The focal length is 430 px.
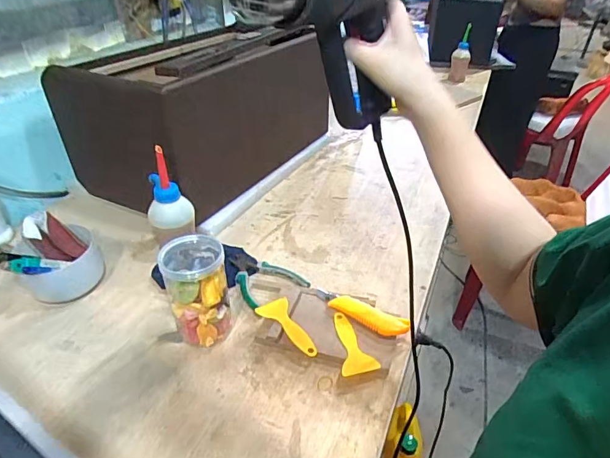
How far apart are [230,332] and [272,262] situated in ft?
0.608

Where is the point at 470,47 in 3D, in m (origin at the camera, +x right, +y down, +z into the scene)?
(0.774, -0.841, 1.984)

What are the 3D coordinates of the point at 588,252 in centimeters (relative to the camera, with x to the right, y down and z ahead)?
(18.7, 1.6, 26.8)

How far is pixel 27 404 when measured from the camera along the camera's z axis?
57.5cm

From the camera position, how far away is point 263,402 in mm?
580

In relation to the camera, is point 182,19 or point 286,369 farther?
point 182,19

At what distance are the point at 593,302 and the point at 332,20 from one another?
28.2 cm

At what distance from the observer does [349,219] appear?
3.208 ft

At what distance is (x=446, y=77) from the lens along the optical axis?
2.017 metres

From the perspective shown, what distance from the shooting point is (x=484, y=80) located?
6.744ft

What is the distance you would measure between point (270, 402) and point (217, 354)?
0.117m

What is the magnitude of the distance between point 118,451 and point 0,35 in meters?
0.914

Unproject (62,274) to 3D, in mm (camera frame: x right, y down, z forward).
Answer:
(-390, 76, 731)

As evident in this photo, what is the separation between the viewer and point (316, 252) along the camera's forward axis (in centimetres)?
86.2

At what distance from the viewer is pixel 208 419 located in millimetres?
560

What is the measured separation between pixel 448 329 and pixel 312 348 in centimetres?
133.3

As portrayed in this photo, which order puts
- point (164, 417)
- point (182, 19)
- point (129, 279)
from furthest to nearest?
point (182, 19) → point (129, 279) → point (164, 417)

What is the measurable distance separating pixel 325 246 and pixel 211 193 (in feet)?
2.535

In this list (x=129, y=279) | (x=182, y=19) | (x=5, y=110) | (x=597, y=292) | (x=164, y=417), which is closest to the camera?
(x=597, y=292)

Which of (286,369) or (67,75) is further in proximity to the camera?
(67,75)

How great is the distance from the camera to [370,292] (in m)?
0.752

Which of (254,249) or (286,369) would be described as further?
(254,249)

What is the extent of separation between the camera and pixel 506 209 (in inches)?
16.42
